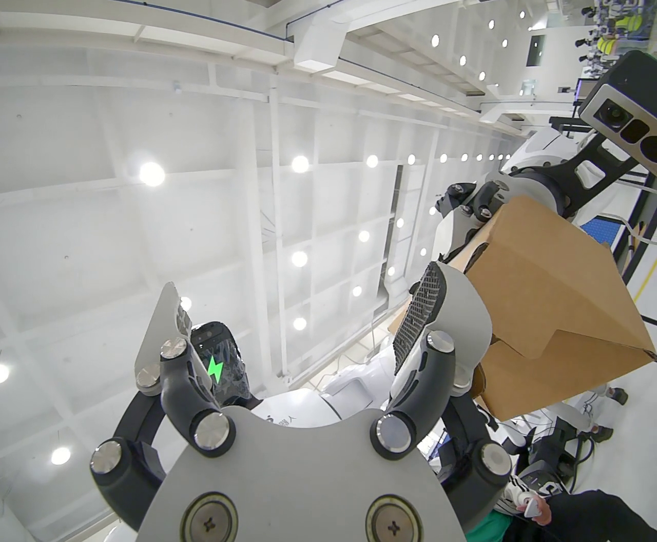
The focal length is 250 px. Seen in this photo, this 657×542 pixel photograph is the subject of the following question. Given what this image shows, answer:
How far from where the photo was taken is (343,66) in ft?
10.005

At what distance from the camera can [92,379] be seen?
10.457 feet

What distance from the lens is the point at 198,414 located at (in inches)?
2.68

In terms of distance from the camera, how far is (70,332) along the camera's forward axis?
2.920 meters

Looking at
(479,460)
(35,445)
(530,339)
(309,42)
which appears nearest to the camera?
(479,460)

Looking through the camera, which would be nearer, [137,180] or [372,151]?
[137,180]

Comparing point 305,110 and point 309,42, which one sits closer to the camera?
point 309,42

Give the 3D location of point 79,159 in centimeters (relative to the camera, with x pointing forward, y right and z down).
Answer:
(240.9, -231.4, -112.8)

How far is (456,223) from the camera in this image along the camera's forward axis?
0.147 meters

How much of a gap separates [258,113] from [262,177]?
2.597ft

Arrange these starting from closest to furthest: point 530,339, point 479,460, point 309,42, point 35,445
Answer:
1. point 479,460
2. point 530,339
3. point 309,42
4. point 35,445

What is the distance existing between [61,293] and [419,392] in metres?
3.934

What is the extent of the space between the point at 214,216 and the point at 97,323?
1.932 meters

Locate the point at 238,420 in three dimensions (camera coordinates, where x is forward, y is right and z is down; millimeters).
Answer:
(64, -18, 39)

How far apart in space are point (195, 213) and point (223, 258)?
731 mm

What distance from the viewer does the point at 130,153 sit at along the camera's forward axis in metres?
2.608

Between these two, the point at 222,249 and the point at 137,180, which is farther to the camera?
the point at 222,249

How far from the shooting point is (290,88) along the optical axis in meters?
3.208

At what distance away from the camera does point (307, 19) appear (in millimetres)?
2627

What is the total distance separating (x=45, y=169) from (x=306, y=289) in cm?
362.6

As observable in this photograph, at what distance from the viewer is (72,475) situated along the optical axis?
3199 millimetres

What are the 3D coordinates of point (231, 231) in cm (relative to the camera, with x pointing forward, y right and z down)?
(351.0, -112.1, -53.2)

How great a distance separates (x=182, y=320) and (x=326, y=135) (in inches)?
165.51
